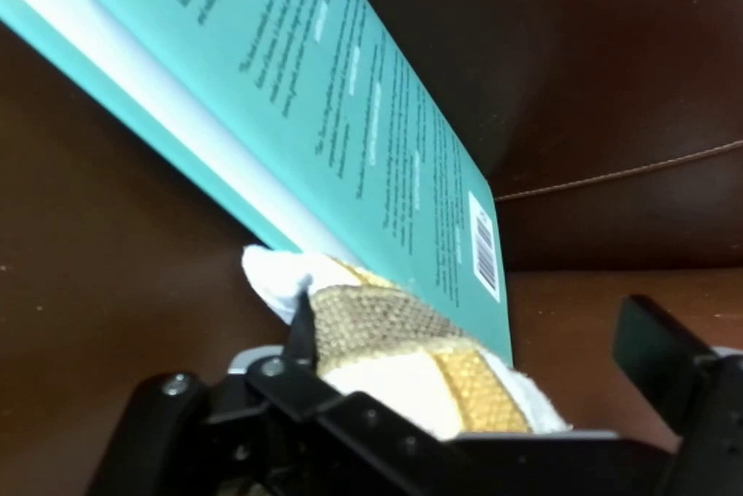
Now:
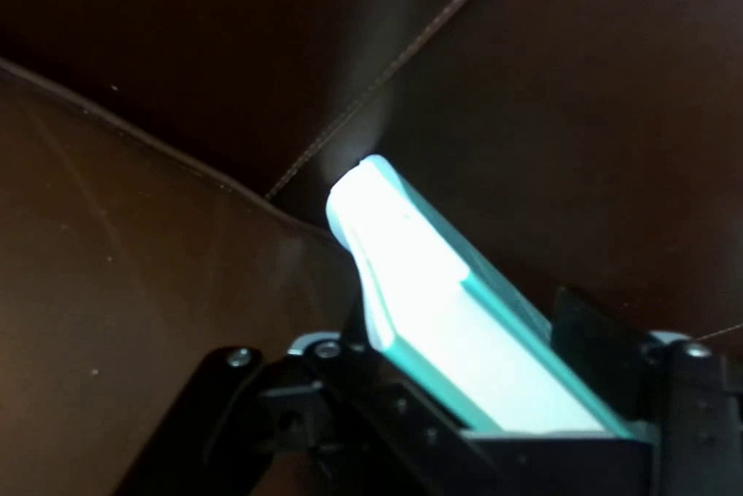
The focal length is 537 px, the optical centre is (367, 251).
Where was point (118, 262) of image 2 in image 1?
out of view
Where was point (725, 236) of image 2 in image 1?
[602, 53]
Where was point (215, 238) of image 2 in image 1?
out of view
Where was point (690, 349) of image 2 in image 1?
on the gripper
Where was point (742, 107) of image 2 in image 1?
out of view
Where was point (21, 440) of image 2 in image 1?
out of view
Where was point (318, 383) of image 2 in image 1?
on the gripper
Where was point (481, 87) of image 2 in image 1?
out of view
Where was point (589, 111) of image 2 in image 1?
out of view
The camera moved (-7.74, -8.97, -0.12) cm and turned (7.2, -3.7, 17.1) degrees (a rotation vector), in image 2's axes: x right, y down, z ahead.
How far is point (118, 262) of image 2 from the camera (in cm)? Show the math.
Match in image 1: out of view, so can't triangulate
Depth by eye ≈ 15.5 cm
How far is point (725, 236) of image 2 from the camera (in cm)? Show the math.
Match in image 1: (602, 53)
Lens distortion: small
Without the rotation = (602, 53) rotated by (-7.2, 3.7, -17.1) degrees = (574, 58)
Parallax in y = 58 - 236 = -178 px
Pixels from centre = 58 - 251 = -193 px
Depth = (focal length × move down - pixels from centre × move ahead) / parallax = (537 × (-8.97) - (-193) × (-0.12)) / (-178) = (-4816.89 - 23.16) / (-178) = -4840.05 / (-178) = 27.2 cm
